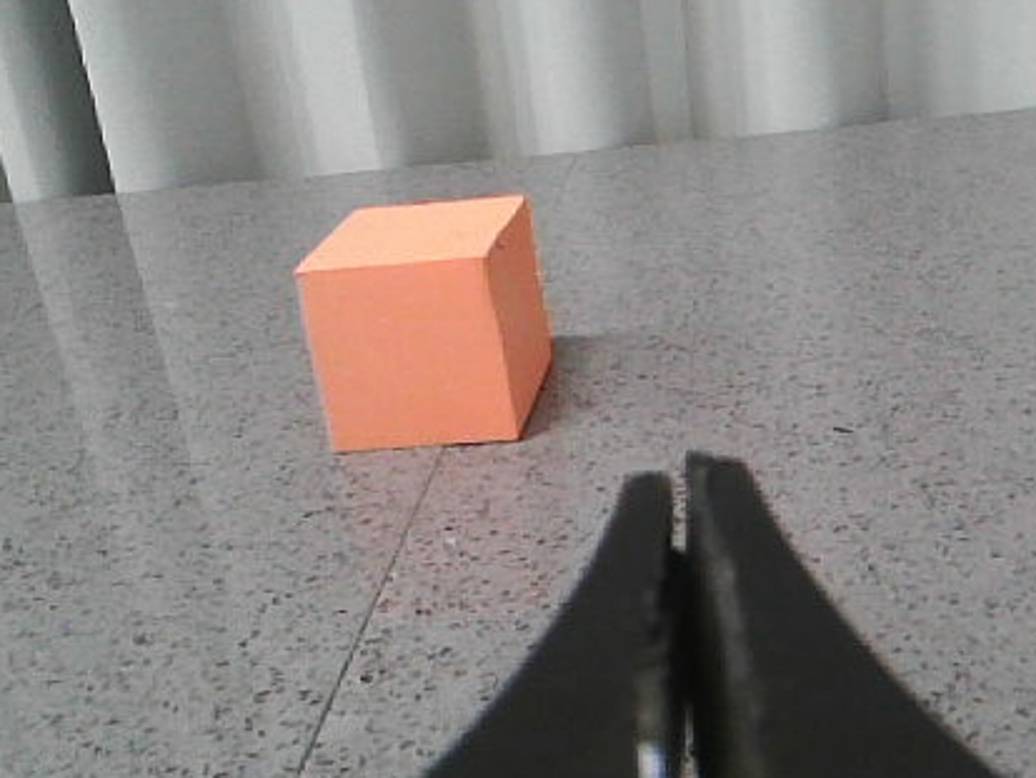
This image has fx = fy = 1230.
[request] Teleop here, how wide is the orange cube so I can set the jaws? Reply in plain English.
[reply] My estimate is 3.2 in.
